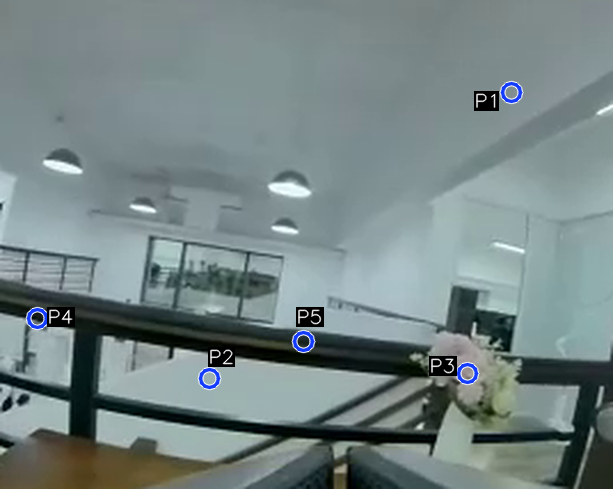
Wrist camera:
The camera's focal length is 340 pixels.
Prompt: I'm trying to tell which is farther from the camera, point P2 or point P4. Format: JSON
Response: {"estimate": "point P2"}

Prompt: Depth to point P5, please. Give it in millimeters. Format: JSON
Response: {"estimate_mm": 739}

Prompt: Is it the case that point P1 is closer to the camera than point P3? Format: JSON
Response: {"estimate": false}

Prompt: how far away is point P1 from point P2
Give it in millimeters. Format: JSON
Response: {"estimate_mm": 2576}

